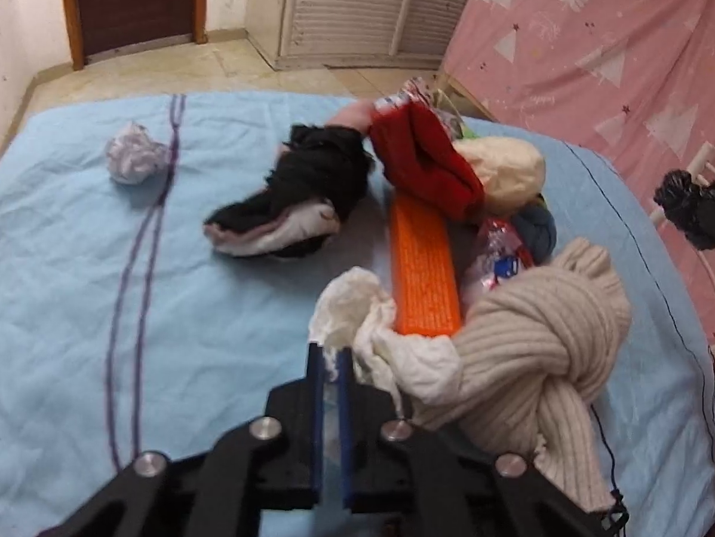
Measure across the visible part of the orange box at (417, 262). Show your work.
Real span: about 2.6 cm
Opposite edges: (392, 264), (452, 260)
Apparent span = sqrt((452 - 392)^2 + (264 - 260)^2) = 60 px
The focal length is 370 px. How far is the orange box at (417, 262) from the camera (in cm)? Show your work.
Depth = focal length * real span / apparent span = 370 * 2.6 / 60 = 16.0 cm
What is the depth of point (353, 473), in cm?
6.8
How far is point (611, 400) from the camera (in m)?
0.151
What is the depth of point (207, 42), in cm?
196.1
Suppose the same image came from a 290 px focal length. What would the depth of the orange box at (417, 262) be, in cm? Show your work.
Depth = focal length * real span / apparent span = 290 * 2.6 / 60 = 12.6 cm
